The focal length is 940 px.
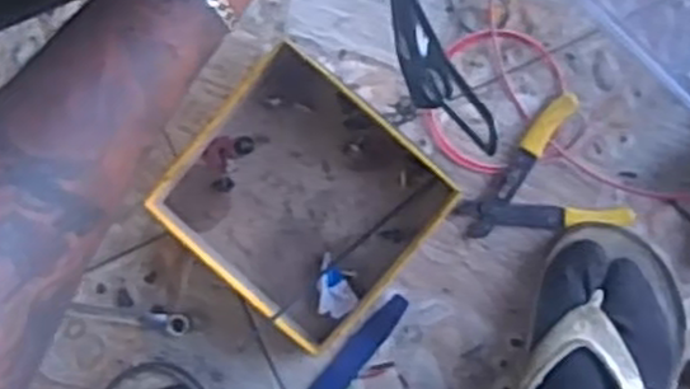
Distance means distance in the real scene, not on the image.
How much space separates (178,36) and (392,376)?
445mm

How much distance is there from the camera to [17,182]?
0.294 metres

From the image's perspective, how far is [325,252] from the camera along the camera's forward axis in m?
0.707

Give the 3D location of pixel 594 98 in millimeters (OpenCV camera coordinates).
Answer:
(187, -72, 708)

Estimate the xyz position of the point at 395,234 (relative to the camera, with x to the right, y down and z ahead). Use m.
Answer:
(0.038, 0.030, 0.699)

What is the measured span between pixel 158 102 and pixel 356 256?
398 millimetres

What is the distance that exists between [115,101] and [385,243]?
0.414 metres

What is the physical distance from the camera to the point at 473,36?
699mm

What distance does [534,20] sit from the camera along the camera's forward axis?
0.706 meters

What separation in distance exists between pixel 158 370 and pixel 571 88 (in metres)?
0.371

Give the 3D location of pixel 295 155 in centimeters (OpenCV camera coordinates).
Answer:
(-3.7, -2.9, 70.9)

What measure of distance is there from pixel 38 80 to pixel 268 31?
1.336 ft

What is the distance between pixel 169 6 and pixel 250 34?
39.7cm

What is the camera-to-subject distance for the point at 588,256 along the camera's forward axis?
0.669m

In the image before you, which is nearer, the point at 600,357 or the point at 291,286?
the point at 600,357

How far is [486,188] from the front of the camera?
70.7cm

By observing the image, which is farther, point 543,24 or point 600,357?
point 543,24

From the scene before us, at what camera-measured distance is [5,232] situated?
290 millimetres

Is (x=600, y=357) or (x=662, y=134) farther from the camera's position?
(x=662, y=134)

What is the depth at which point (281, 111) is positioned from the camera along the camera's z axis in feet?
2.319

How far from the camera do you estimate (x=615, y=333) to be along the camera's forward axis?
642 millimetres
